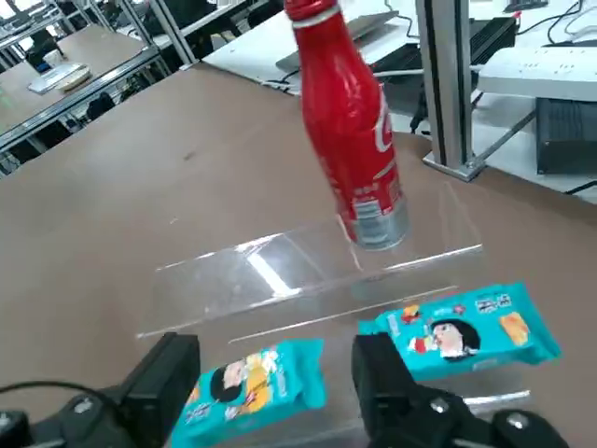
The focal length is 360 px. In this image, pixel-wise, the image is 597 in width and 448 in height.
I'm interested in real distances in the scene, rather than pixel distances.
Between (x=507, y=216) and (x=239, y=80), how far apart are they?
880mm

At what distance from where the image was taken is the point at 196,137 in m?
0.900

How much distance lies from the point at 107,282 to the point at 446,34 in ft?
2.044

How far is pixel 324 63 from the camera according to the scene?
0.191 meters

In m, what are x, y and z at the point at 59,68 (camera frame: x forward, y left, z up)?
(2.278, 1.543, 1.015)

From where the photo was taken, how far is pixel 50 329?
588 mm

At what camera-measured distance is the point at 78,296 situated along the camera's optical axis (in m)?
0.623

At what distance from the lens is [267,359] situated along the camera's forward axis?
273mm

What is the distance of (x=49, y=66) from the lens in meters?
2.571

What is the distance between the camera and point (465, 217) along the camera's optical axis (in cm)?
45.8

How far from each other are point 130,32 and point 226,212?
241.9 centimetres

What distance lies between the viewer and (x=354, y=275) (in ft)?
0.895

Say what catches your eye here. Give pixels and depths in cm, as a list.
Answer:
- bottled Coca-Cola [351, 126]: 20.7 cm
- teal packets [459, 331]: 23.8 cm

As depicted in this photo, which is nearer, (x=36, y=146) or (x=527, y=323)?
(x=527, y=323)

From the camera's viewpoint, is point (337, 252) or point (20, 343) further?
point (20, 343)

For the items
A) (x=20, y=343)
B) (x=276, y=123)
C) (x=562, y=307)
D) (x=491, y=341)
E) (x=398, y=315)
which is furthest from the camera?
(x=276, y=123)

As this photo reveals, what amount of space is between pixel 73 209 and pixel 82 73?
1.379 metres

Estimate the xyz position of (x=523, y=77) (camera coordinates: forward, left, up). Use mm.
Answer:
(475, -295, 200)
